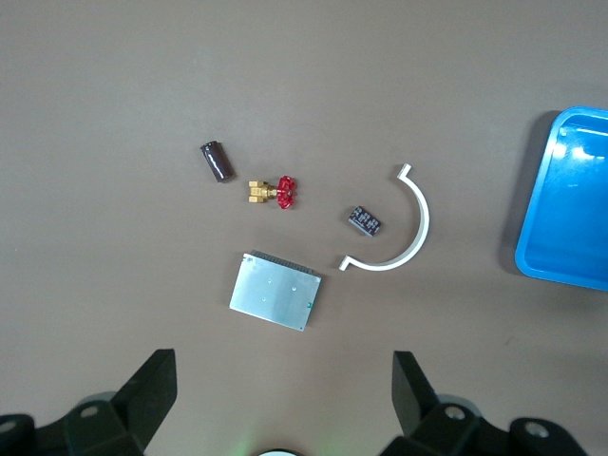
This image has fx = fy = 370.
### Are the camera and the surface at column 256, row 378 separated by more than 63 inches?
nope

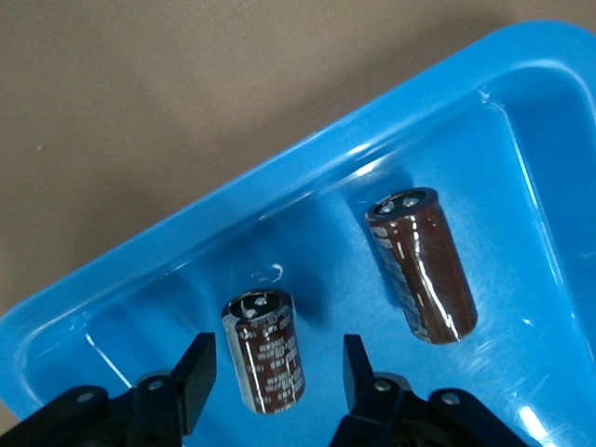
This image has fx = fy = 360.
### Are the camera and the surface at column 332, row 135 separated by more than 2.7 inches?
yep

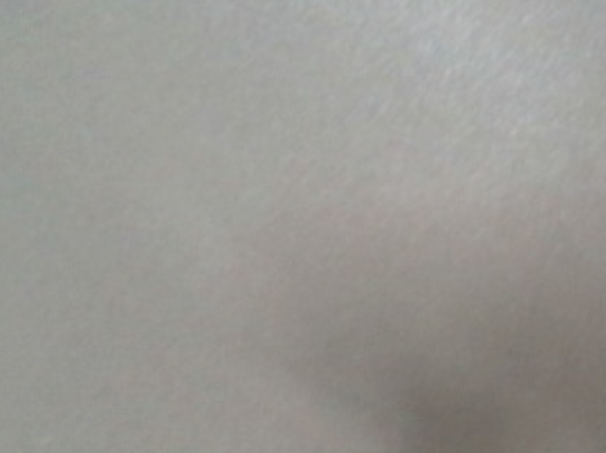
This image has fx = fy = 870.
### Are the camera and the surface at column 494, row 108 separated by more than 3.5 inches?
yep

